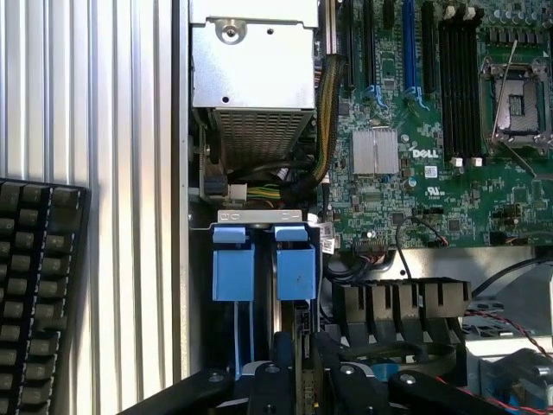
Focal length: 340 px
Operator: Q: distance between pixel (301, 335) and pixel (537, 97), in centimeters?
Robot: 35.3 cm
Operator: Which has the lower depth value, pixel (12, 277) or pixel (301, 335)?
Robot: pixel (301, 335)
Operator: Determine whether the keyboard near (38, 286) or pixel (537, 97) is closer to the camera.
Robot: the keyboard near (38, 286)
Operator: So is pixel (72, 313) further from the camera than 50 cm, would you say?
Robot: nope
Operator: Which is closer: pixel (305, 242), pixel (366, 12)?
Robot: pixel (305, 242)
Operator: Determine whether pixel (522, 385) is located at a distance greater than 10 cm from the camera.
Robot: yep
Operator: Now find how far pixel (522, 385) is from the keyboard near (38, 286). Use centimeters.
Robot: 35.9 cm
